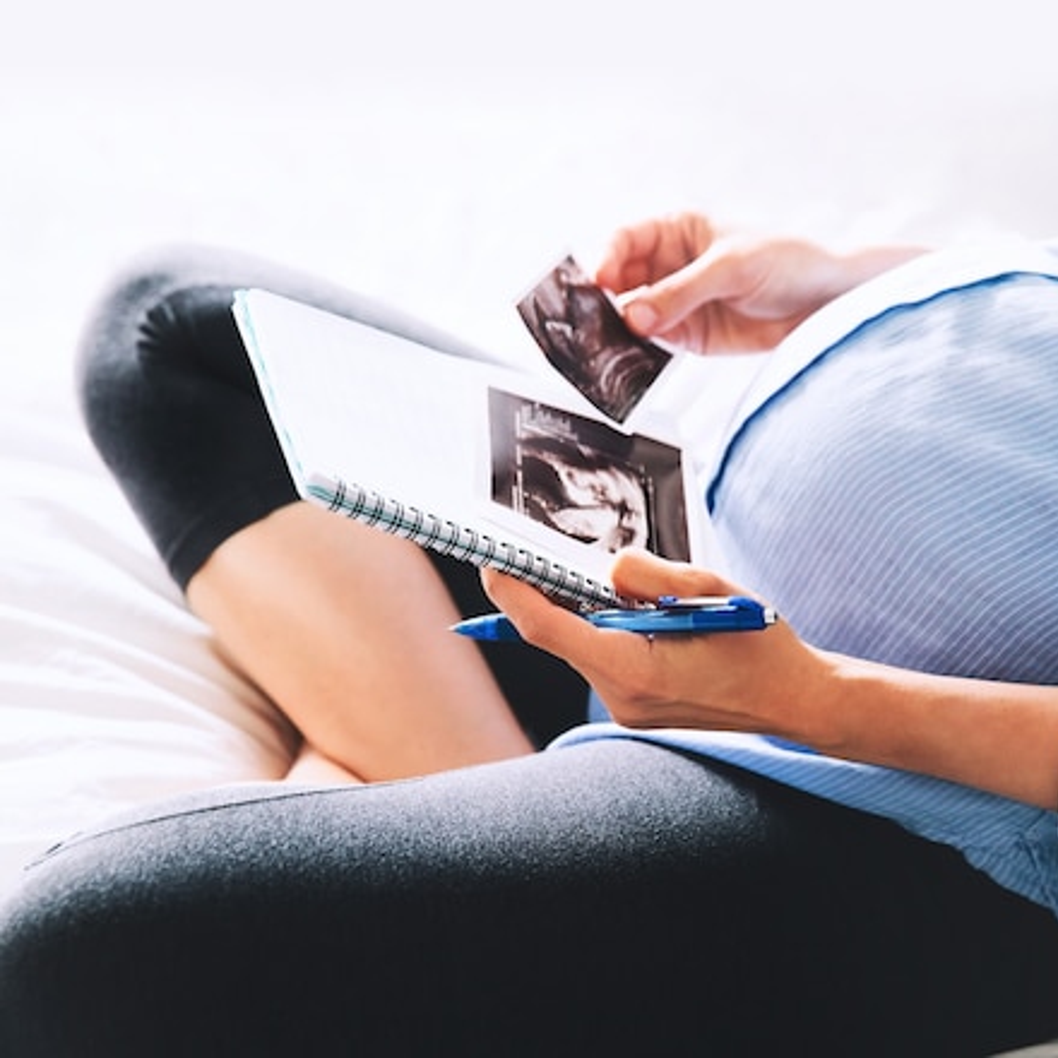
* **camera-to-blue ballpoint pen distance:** 1.032 m
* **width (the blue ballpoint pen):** 0.011 m
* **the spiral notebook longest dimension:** 0.209 m
